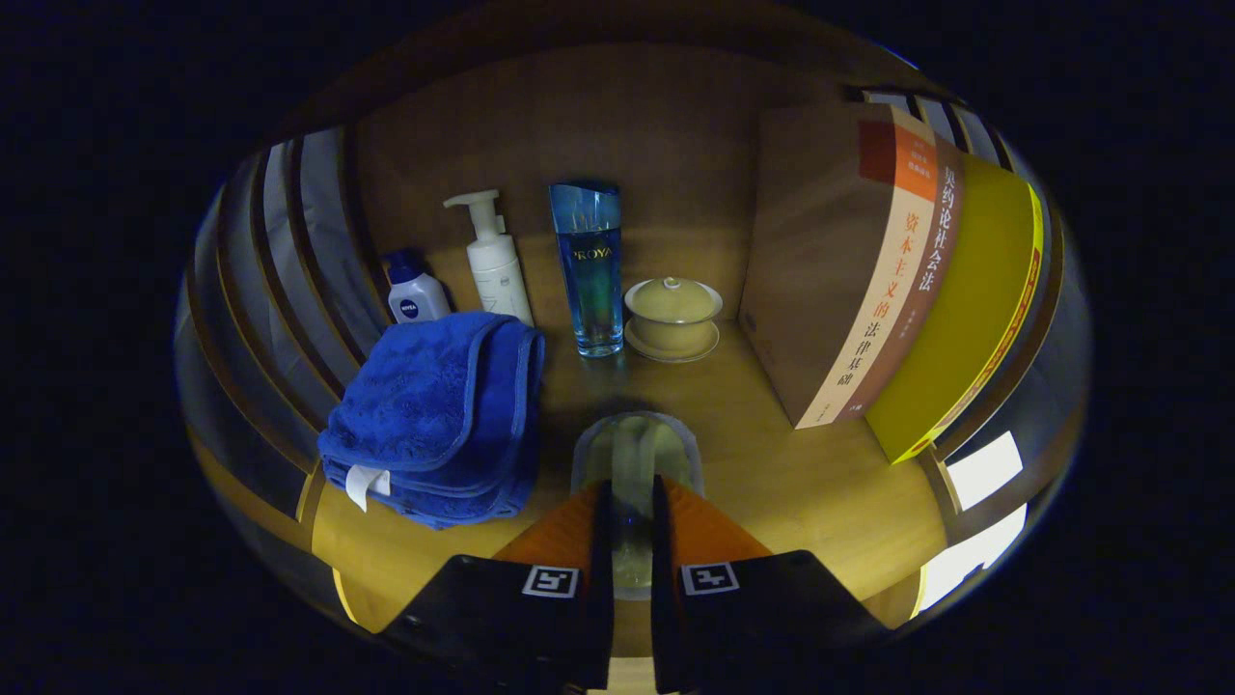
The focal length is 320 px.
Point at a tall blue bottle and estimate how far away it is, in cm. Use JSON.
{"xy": [590, 269], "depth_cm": 25.2}
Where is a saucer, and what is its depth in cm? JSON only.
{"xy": [672, 357], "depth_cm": 30.3}
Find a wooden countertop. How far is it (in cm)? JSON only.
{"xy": [771, 483], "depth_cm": 19.6}
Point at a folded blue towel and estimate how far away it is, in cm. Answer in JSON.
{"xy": [434, 414], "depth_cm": 17.5}
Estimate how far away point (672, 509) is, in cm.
11.1
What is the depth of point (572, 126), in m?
0.23
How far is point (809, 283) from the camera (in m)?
0.21
